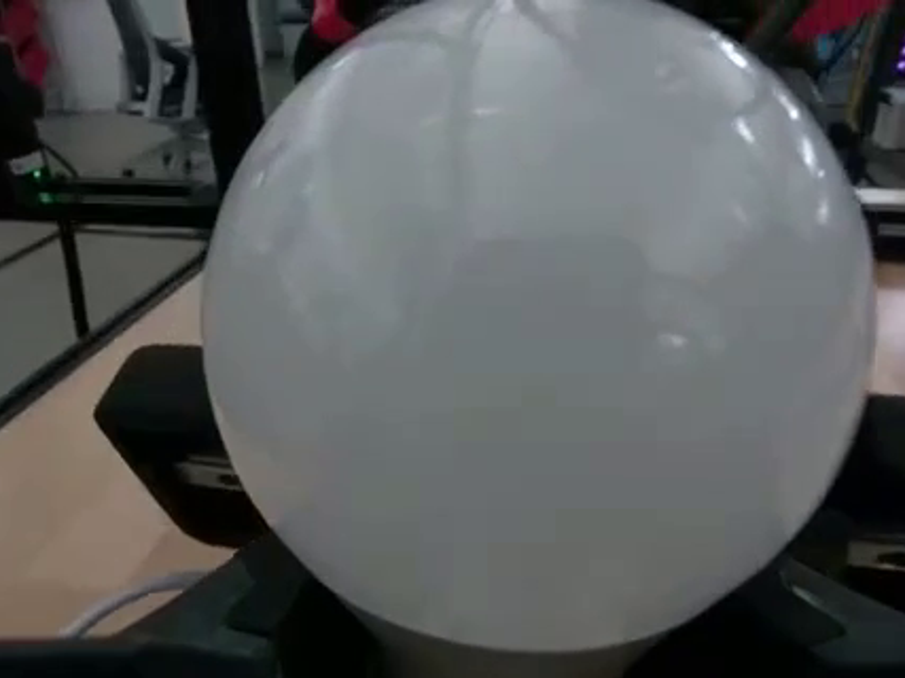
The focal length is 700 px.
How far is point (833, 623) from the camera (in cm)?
6.3
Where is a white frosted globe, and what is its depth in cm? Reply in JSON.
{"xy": [537, 318], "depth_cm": 5.0}
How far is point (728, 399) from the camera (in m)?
0.050
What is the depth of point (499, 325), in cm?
5.0
